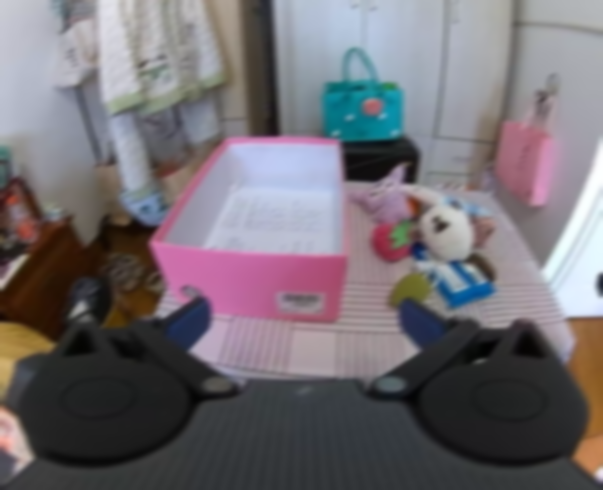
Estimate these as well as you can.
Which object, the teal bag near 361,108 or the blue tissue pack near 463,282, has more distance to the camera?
the teal bag
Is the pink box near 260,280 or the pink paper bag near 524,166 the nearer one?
the pink box
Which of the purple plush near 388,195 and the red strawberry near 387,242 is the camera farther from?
the purple plush
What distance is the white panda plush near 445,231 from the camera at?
36.0 cm
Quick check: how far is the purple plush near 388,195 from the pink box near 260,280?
28.0 cm
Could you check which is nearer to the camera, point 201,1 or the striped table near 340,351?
the striped table near 340,351
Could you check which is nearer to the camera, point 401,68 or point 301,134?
point 401,68
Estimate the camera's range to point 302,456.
4.0 cm
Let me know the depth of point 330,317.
32.8 cm
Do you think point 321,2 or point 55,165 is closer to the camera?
point 321,2
